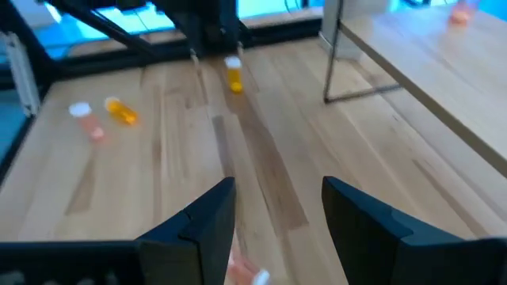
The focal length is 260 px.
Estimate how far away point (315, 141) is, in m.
0.405
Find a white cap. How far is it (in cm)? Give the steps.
Position in the image: (80, 109)
Opposite edges: (69, 109), (91, 109)
Span in pixels = 91 − 69 = 22 px
True span ≈ 3.2 cm
Depth = focal length × true span ÷ span in pixels = 260 × 3.2 ÷ 22 = 37.8 cm
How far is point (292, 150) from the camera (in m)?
0.394
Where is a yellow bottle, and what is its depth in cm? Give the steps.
Position in the image: (122, 113)
Opposite edges: (105, 100), (135, 123)
Span in pixels = √((135 − 105)² + (123 − 100)²) = 38 px
True span ≈ 6.9 cm
Depth = focal length × true span ÷ span in pixels = 260 × 6.9 ÷ 38 = 47.2 cm
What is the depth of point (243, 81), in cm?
52.4
